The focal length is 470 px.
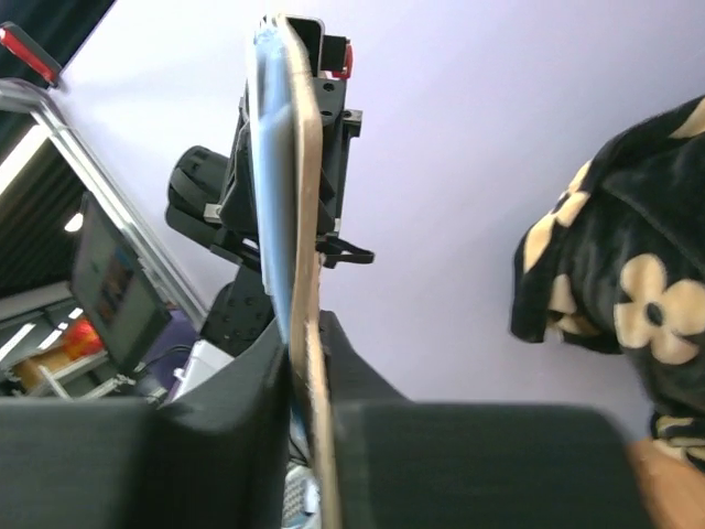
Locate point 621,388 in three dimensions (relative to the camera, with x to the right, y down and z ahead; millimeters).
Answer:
(351, 162, 634)

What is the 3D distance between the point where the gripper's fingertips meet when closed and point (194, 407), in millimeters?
75

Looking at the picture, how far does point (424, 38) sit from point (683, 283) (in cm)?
40.2

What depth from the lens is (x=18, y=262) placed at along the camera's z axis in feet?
12.565

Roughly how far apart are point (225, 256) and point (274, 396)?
0.942ft

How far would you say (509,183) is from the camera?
614 millimetres

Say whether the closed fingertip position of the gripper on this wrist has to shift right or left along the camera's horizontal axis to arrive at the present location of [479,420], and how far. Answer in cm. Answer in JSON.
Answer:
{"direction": "right", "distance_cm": 2.3}

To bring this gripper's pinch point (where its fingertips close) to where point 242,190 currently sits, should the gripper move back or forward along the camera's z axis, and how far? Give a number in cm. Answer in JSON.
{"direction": "forward", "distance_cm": 9.3}

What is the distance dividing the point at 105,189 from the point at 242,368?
0.748m

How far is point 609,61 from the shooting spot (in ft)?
1.840

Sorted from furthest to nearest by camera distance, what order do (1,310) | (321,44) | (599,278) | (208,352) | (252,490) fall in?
(1,310), (599,278), (208,352), (321,44), (252,490)

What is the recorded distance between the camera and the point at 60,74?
2.409ft

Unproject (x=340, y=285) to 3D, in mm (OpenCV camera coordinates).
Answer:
(-18, 32, 698)

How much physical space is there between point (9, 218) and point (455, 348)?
371.7 cm

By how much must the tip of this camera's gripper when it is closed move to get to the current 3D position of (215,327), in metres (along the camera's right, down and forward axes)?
(-0.092, 0.030, 0.211)

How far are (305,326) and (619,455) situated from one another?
3.22 inches

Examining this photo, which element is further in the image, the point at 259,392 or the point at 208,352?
the point at 208,352

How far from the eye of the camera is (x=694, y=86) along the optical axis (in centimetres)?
54.7

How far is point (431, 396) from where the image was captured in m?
0.702

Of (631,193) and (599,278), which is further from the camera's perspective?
(599,278)

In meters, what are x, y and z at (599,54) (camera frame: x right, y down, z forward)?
(0.287, -0.244, 0.562)

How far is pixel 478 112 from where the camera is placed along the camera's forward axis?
60.6 centimetres

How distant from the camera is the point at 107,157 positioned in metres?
0.743

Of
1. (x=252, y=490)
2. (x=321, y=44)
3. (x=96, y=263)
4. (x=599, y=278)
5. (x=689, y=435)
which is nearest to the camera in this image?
(x=252, y=490)

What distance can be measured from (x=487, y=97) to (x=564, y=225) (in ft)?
0.651

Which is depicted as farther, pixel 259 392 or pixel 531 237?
pixel 531 237

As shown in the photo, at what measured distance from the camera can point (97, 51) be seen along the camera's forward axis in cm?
70.4
